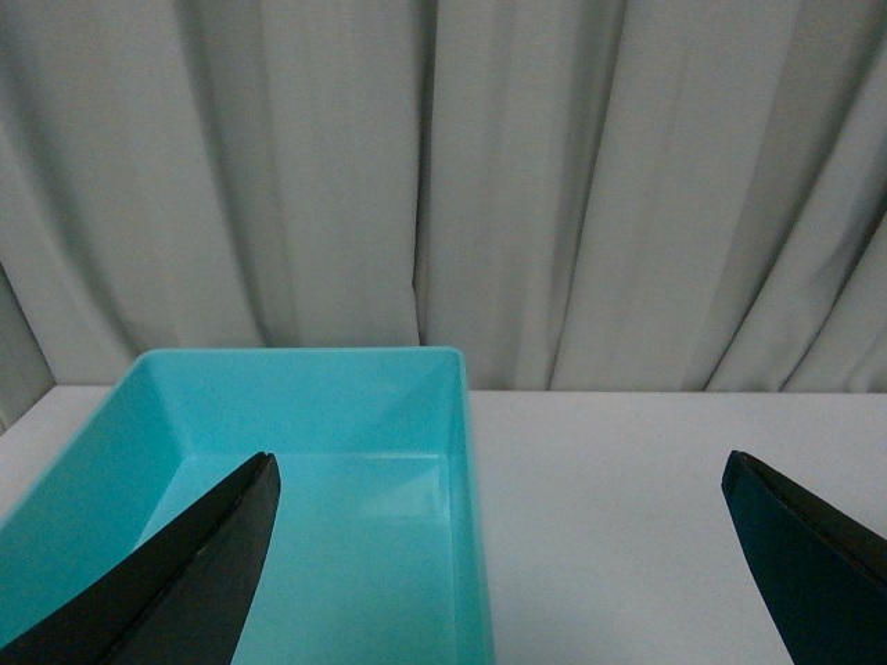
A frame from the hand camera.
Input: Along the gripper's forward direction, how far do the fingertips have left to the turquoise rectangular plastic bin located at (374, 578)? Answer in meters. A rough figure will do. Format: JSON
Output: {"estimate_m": 0.16}
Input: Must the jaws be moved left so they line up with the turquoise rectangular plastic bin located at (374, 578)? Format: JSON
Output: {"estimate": true}
